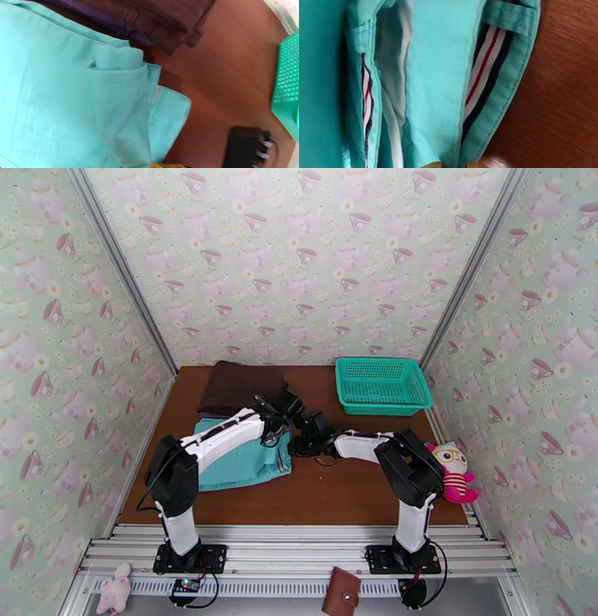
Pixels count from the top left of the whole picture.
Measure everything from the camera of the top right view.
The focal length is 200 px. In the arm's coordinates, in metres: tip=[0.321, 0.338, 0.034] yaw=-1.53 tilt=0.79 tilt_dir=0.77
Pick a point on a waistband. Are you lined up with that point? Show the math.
Waistband: pixel (447, 48)
Spot straight below the gripper: (463, 164)
Error right in the image ~ 0.006 m (as if seen from straight overhead; perspective puts the point's pixel left of the landing spot)
Error up in the image ~ 0.053 m
Image right, in the arm's axes = (cos(yaw), sin(yaw)) = (cos(-1.53), sin(-1.53)) = (0.041, -0.999)
Image up, in the arm's axes = (-sin(yaw), cos(yaw)) = (0.999, 0.041)
Move = error right * image right + error up * image up = 0.006 * (0.041, -0.999) + 0.053 * (0.999, 0.041) = (0.053, -0.004) m
New position = tip + move = (0.321, 0.338) + (0.053, -0.004) = (0.374, 0.334) m
Distance to move = sqrt(0.053**2 + (-0.004)**2) = 0.053 m
Lined up (within 0.02 m)? 0.053 >= 0.02, so no
